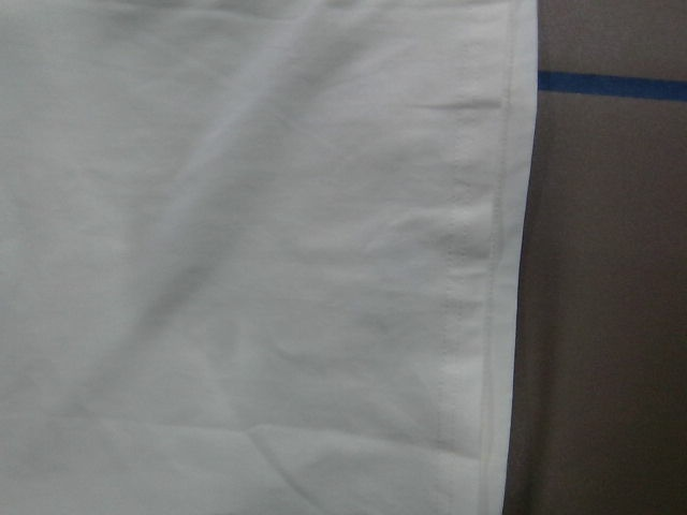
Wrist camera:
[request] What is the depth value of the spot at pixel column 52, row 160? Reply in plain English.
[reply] Looking through the camera, the spot at pixel column 52, row 160 is about 0.262 meters away.
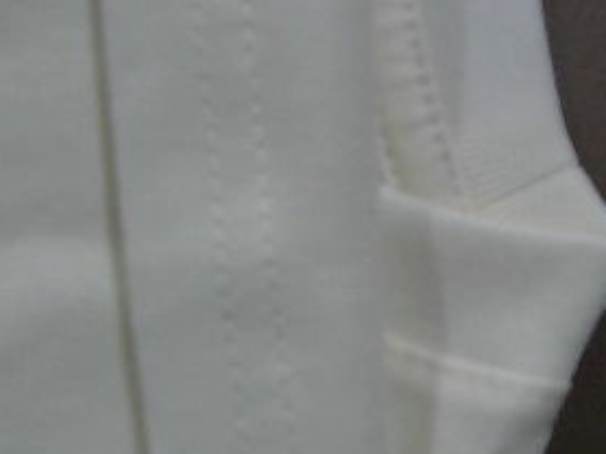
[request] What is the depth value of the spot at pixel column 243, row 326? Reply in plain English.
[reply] Looking through the camera, the spot at pixel column 243, row 326 is about 0.135 meters away.
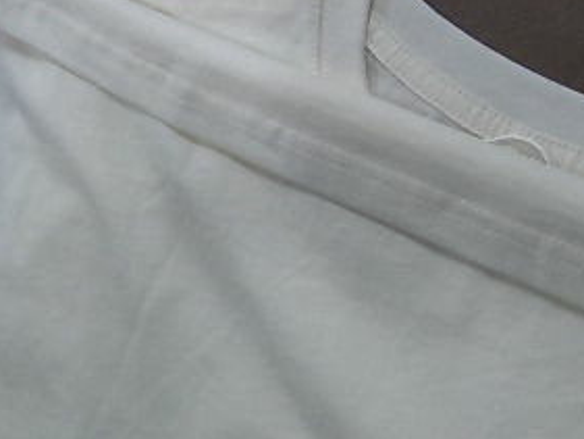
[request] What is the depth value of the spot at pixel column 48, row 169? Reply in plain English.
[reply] Looking through the camera, the spot at pixel column 48, row 169 is about 0.420 meters away.
